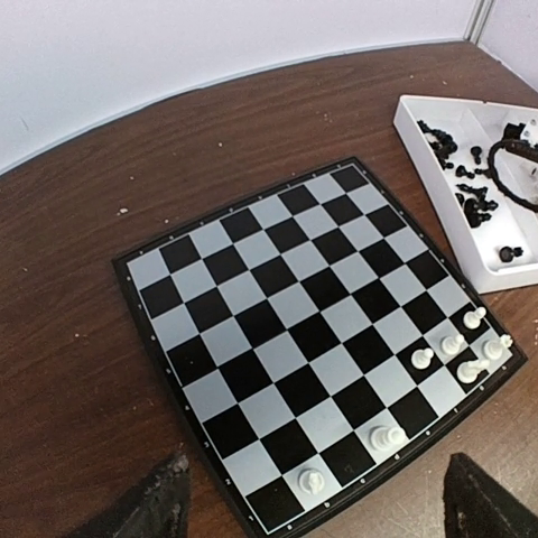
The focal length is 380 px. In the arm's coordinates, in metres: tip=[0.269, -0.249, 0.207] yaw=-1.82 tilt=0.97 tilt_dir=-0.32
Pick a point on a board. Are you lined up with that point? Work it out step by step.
Board: at (284, 311)
Where the gripper would land if lowered vertically: (294, 480)
Gap right in the picture: about -0.012 m
Gap up in the picture: about 0.134 m
Picture right, in the arm's axes = (cos(yaw), sin(yaw)) = (cos(-1.82), sin(-1.82)) = (-0.247, -0.969)
Picture up, in the arm's axes = (-sin(yaw), cos(yaw)) = (0.969, -0.247)
Move = gap right * picture right + gap up * picture up = -0.012 * (-0.247, -0.969) + 0.134 * (0.969, -0.247) = (0.133, -0.021) m
New position = tip + move = (0.269, -0.249) + (0.133, -0.021) = (0.402, -0.270) m
Length of the move = sqrt(0.133^2 + (-0.021)^2) = 0.135 m
Lined up (within 0.02 m)? 0.135 >= 0.02, so no
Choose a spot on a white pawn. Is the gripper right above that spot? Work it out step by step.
White pawn: at (473, 318)
Where the gripper would land if lowered vertically: (294, 480)
Gap right in the picture: about 0.154 m
Gap up in the picture: about 0.130 m
Picture right, in the arm's axes = (cos(yaw), sin(yaw)) = (cos(-1.82), sin(-1.82)) = (-0.247, -0.969)
Picture up, in the arm's axes = (-sin(yaw), cos(yaw)) = (0.969, -0.247)
Move = gap right * picture right + gap up * picture up = 0.154 * (-0.247, -0.969) + 0.130 * (0.969, -0.247) = (0.088, -0.181) m
New position = tip + move = (0.269, -0.249) + (0.088, -0.181) = (0.357, -0.430) m
Length of the move = sqrt(0.088^2 + (-0.181)^2) = 0.201 m
Lined up (within 0.02 m)? 0.201 >= 0.02, so no
